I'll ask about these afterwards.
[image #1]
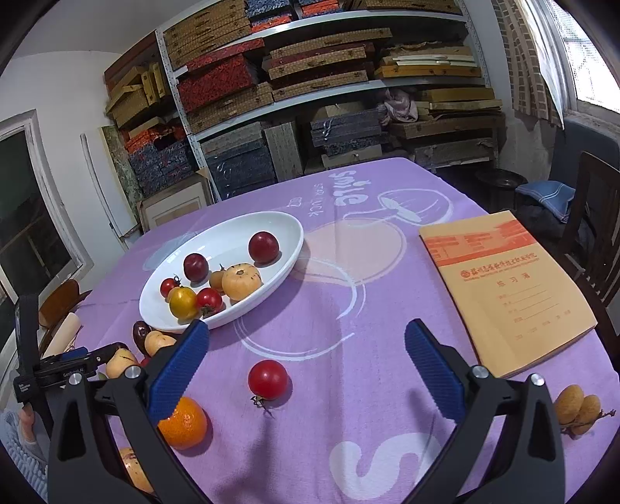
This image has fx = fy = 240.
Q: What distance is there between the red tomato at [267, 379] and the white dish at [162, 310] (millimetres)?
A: 214 mm
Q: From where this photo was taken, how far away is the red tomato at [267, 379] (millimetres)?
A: 154 mm
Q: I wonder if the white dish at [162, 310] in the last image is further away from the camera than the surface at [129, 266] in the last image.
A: no
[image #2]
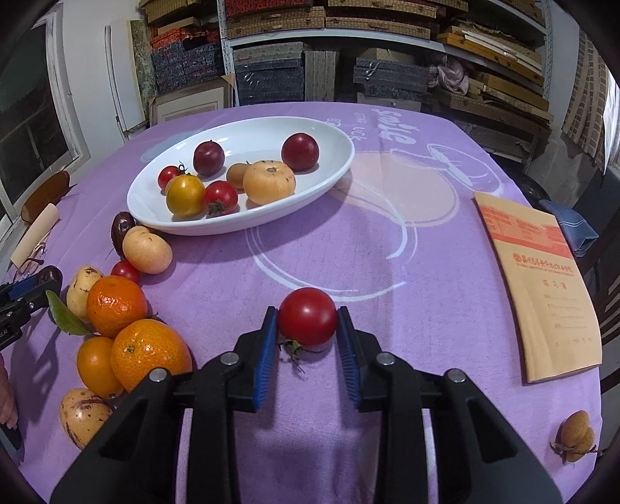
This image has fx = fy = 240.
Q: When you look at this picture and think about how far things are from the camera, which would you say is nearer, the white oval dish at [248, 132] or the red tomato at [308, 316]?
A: the red tomato
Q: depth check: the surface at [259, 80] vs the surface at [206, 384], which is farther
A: the surface at [259, 80]
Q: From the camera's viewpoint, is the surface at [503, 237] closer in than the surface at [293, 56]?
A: yes
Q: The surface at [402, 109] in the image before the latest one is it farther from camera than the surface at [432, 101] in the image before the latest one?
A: yes
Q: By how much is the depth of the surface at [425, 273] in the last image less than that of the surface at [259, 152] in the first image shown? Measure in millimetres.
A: 1133 mm
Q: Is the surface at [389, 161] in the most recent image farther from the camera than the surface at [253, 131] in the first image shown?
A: no
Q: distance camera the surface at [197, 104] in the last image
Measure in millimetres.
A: 1085 mm
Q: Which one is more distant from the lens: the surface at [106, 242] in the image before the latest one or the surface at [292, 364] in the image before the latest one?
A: the surface at [106, 242] in the image before the latest one
